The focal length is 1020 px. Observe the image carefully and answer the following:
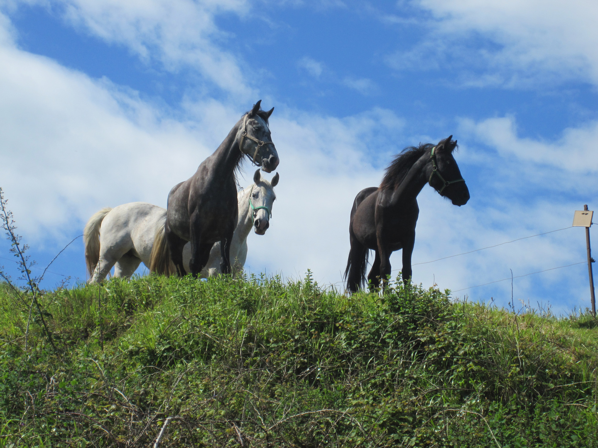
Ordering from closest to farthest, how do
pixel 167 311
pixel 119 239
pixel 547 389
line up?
1. pixel 547 389
2. pixel 167 311
3. pixel 119 239

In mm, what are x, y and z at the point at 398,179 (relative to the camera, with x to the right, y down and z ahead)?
(1392, -619, 14242)

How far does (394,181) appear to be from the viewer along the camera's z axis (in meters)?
14.3

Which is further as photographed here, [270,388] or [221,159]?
[221,159]

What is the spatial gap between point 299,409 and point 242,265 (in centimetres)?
1131

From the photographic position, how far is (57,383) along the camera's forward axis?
8023mm

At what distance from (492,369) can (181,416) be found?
3.21 m

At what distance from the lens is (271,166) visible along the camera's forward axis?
13242 mm

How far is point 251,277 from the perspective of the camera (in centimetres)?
1256

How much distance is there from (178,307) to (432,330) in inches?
123

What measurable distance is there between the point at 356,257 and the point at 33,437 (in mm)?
9845

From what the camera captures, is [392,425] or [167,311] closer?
[392,425]

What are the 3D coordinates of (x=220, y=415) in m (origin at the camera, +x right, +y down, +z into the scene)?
(-0.58, 1.41, 7.47)

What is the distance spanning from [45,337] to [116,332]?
184cm

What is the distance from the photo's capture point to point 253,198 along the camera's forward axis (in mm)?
17125

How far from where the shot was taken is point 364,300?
11445 mm

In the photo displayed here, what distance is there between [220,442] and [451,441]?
1.69 meters

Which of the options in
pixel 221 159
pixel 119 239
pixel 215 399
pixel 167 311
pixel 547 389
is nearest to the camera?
pixel 215 399

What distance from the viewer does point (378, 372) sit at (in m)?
9.12

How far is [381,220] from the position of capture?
1391 centimetres

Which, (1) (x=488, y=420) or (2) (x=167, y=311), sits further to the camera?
(2) (x=167, y=311)

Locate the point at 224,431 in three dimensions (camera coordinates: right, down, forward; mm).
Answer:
(-530, 1468, 7191)

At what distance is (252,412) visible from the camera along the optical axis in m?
7.76
